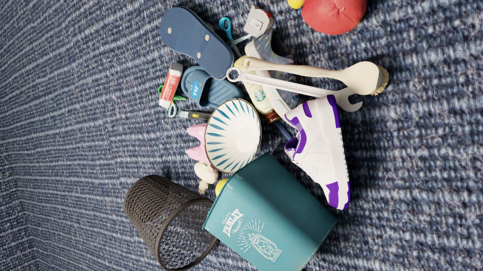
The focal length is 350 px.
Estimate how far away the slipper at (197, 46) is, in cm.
87.7
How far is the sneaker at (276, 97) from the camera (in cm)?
72.5
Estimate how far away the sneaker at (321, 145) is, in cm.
67.4
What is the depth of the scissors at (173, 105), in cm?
103.3
